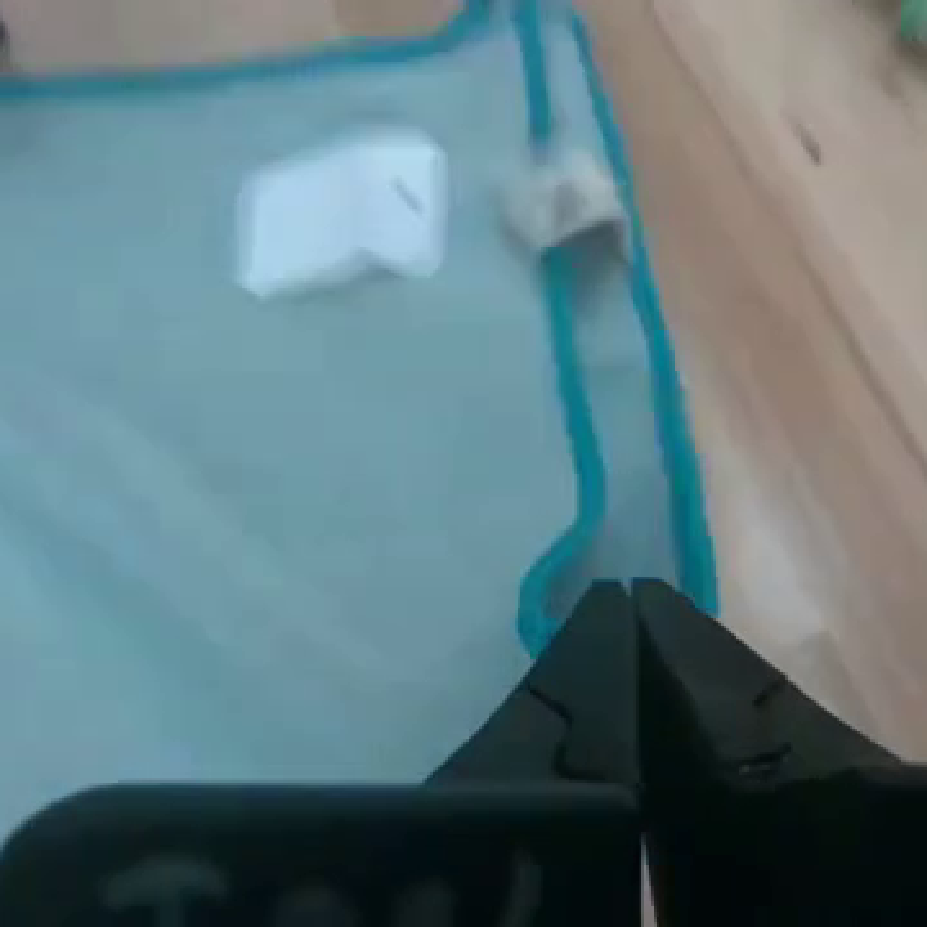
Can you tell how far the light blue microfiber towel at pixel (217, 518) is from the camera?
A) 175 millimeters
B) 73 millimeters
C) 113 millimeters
A)
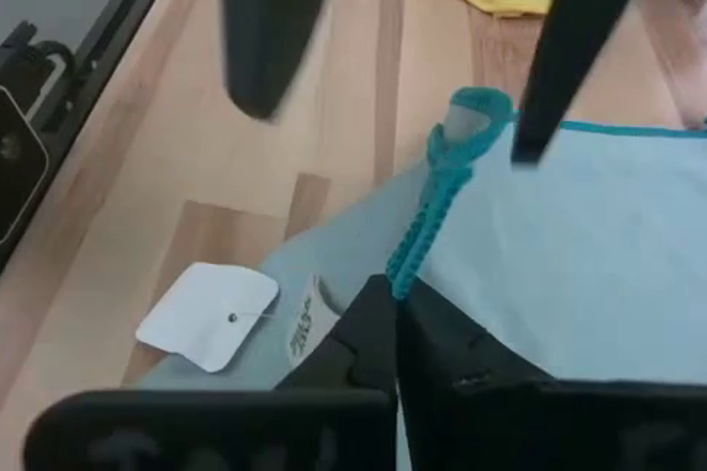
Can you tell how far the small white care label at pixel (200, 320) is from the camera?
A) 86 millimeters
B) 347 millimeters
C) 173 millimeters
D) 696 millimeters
C)
